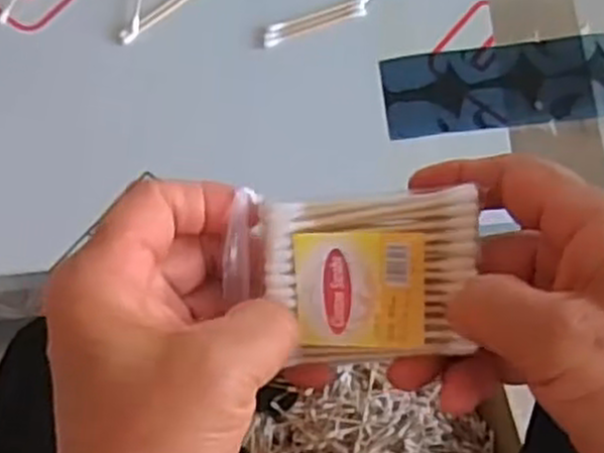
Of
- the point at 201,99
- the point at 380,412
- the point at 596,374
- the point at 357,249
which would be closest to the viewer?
the point at 596,374

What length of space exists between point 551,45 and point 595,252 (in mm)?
324

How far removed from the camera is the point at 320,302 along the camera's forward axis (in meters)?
0.28

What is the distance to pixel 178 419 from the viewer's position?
22.4 centimetres

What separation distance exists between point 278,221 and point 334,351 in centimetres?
4.8

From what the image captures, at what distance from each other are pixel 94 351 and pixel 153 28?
1.219 feet

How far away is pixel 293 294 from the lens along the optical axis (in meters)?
0.28

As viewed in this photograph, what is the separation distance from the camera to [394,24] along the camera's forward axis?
1.759ft

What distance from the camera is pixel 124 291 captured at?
0.801ft

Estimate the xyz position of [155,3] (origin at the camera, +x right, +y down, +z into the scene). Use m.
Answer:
(-0.099, -0.152, 0.566)

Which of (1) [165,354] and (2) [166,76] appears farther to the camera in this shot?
(2) [166,76]

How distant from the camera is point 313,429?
0.85 meters

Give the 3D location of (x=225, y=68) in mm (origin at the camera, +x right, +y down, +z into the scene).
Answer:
(-50, -105, 547)

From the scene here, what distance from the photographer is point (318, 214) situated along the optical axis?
10.82 inches

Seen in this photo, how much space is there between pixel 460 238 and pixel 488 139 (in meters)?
0.25

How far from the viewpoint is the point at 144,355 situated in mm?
231

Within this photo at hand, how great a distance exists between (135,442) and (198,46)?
37.9 cm

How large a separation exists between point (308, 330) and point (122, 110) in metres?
0.32

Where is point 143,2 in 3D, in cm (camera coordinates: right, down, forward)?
(-10.7, -15.3, 56.7)

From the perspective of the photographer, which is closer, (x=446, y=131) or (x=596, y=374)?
(x=596, y=374)

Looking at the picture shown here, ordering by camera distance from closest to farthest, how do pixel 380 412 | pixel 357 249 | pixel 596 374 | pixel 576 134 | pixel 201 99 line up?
1. pixel 596 374
2. pixel 357 249
3. pixel 576 134
4. pixel 201 99
5. pixel 380 412

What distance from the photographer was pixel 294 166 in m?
0.52
